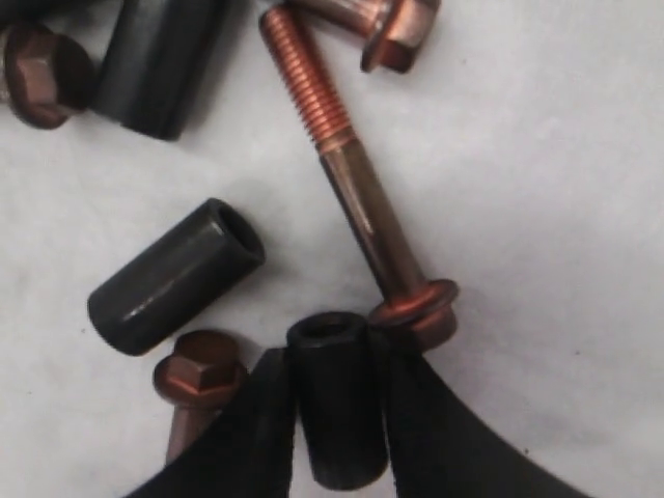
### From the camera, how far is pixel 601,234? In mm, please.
113 mm or so.

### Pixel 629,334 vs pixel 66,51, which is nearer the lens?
Pixel 66,51 is closer.

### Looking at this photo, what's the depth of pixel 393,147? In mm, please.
112 mm or so.

